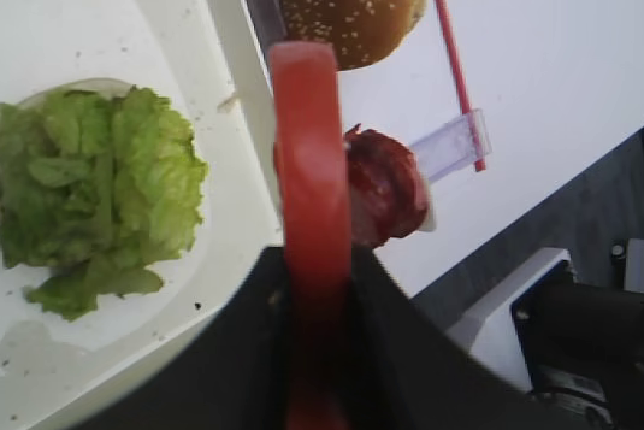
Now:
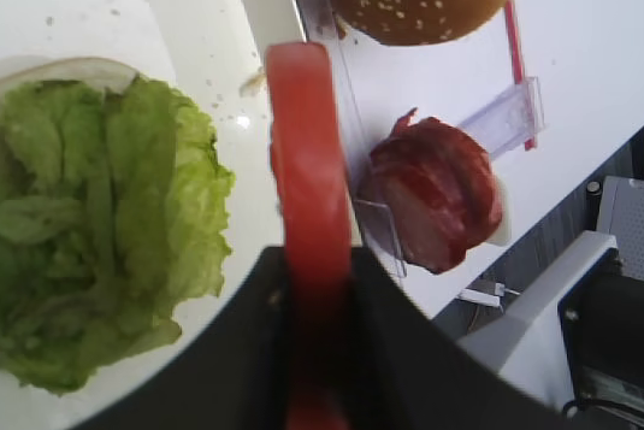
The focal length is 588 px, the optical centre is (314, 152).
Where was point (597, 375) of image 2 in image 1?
[548, 370]
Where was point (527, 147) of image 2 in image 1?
[478, 169]
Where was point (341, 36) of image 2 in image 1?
hidden
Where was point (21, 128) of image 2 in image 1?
[53, 118]
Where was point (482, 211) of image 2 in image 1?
[406, 199]
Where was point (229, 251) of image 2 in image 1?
[200, 220]
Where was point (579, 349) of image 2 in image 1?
[534, 350]
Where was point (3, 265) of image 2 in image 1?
[36, 204]
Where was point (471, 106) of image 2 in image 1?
[421, 132]
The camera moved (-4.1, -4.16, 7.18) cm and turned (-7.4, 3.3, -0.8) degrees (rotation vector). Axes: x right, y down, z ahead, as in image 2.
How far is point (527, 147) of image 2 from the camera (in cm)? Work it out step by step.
Same point in image 1: (478, 169)
Lens distortion: small
With the camera's turn undone = (478, 169) rotated by (7.4, -3.3, 0.8) degrees = (443, 95)
Parallax in x = 443 - 527 = -84 px
Pixels from centre = 443 - 314 = 129 px
Depth = (focal length * move right - pixels from centre * move ahead) / parallax = (588 * (-4.1) - 129 * 7.18) / (-84) = (-2410.8 - 926.22) / (-84) = -3337.02 / (-84) = 39.7 cm
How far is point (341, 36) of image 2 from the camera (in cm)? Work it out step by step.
Same point in image 1: hidden, so can't triangulate
Depth: about 28.4 cm
